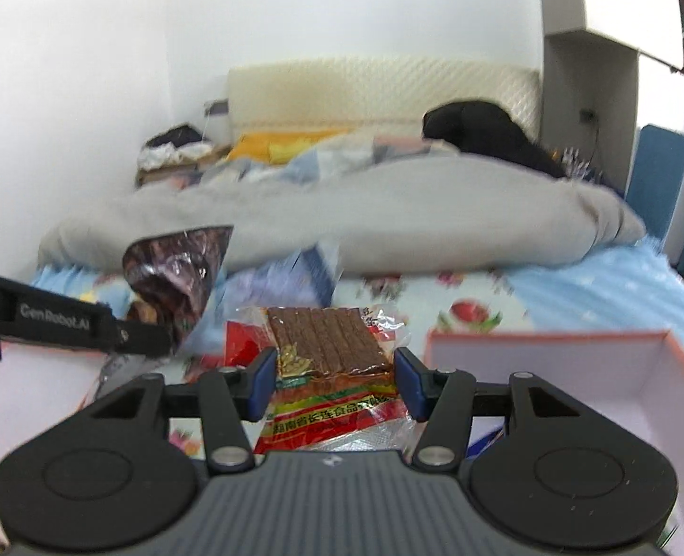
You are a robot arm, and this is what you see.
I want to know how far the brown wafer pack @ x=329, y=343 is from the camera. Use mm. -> 146 millimeters
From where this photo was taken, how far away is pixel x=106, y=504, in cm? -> 3.7 centimeters
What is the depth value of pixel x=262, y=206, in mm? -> 807 millimeters
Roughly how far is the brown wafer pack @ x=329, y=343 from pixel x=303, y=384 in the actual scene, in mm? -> 22 millimeters
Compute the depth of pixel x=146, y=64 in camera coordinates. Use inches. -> 60.8 inches
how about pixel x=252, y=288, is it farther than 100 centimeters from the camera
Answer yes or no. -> No
